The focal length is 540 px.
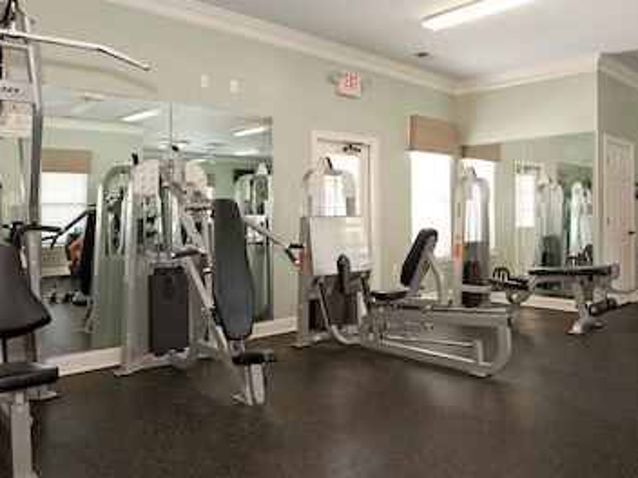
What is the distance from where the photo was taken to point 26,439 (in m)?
2.27

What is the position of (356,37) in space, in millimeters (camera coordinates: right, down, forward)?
(368, -1988, 5214)

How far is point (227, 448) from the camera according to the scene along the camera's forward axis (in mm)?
2584

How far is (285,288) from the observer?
514 cm

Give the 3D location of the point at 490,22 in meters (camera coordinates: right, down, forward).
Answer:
(1.57, -1.98, 4.82)

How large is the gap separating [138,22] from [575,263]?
5.21 meters

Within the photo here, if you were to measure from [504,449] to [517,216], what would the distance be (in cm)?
451

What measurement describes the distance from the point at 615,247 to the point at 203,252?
528cm

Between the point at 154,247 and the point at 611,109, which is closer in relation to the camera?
the point at 154,247

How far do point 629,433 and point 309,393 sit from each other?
1.75m

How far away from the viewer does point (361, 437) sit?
2683mm

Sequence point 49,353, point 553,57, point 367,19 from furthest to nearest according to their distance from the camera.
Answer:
point 553,57 → point 367,19 → point 49,353

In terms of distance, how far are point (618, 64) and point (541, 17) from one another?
2128mm

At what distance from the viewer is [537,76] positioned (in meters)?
6.28

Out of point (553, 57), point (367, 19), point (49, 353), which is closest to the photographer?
point (49, 353)

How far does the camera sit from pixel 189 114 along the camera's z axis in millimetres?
4384

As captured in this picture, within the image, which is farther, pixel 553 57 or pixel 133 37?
pixel 553 57

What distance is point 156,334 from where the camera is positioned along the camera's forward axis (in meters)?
3.96

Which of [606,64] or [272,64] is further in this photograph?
[606,64]

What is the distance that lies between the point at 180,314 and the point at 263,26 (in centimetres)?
267

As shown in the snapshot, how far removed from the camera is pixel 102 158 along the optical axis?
3.95 meters

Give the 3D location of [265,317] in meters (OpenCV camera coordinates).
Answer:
(-0.49, 0.73, 5.01)

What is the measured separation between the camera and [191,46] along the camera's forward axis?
4.42 m
